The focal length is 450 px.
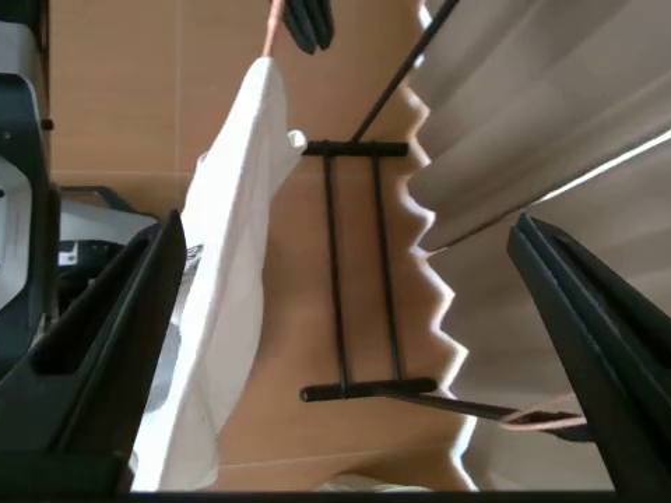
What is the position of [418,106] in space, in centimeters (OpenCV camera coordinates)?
(27.1, -47.3, 148.0)

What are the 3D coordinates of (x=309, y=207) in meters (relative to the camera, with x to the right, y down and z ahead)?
(-0.077, -0.130, 1.331)

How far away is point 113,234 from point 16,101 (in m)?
0.64

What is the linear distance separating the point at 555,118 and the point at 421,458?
0.95m

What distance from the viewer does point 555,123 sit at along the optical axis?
87.1cm

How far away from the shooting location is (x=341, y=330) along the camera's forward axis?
127.9 centimetres

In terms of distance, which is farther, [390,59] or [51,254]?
[390,59]

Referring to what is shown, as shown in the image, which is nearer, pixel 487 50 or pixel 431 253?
pixel 487 50

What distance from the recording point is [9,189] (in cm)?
35.3

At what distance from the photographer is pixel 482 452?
4.191ft

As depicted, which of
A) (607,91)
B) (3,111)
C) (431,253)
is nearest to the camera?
(3,111)

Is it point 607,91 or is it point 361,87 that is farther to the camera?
point 361,87

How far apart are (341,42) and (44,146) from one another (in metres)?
1.27

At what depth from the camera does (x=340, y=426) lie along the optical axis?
1235 millimetres

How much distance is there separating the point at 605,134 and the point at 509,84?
0.30m

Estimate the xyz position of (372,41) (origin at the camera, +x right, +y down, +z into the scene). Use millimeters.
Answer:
(123, -705, 1504)

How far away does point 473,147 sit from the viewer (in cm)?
114.6

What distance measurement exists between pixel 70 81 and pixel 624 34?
4.139 feet

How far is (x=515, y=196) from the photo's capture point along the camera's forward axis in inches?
40.71

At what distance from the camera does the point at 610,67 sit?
2.419ft

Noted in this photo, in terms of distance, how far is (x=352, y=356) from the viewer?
1.28 m

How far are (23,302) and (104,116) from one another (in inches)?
39.28

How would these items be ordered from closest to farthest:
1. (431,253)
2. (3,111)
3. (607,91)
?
(3,111) → (607,91) → (431,253)
